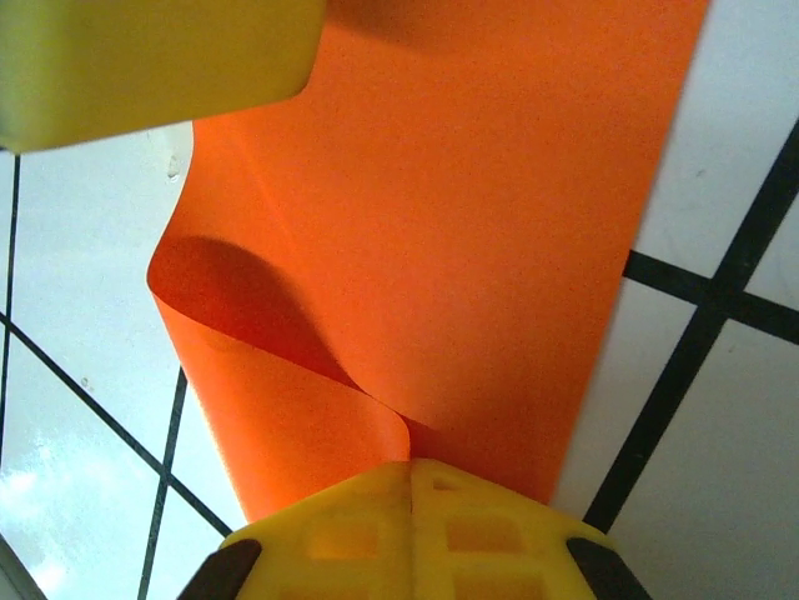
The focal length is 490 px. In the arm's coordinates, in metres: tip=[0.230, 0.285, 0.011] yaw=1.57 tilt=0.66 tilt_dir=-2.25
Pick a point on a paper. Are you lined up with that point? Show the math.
Paper: at (499, 225)
Spot straight below the gripper: (416, 482)
Error right in the picture ~ 0.018 m
Error up in the picture ~ 0.047 m
Picture right, in the arm's axes = (cos(yaw), sin(yaw)) = (cos(1.57), sin(1.57)) = (0.001, 1.000)
Picture up, in the arm's axes = (-sin(yaw), cos(yaw)) = (-1.000, 0.001)
Move = error right * picture right + error up * picture up = 0.018 * (0.001, 1.000) + 0.047 * (-1.000, 0.001) = (-0.047, 0.018) m
New position = tip + move = (0.230, 0.285) + (-0.047, 0.018) = (0.183, 0.303) m
Length of the move = sqrt((-0.047)**2 + 0.018**2) = 0.050 m
Lined up (within 0.02 m)? 0.050 >= 0.02, so no
